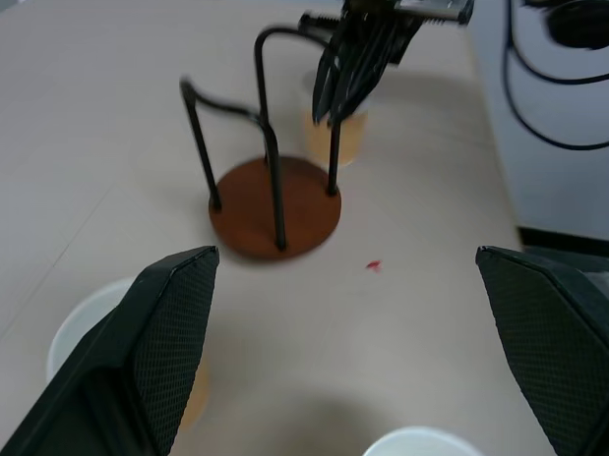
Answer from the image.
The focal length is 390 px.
For the spot at column 362, row 263 versus the spot at column 470, row 81, the deeper object is the spot at column 470, row 81.
The spot at column 56, row 239 and the spot at column 470, row 81 are fifty centimetres apart.
The spot at column 56, row 239 sits thirty-five centimetres from the camera.
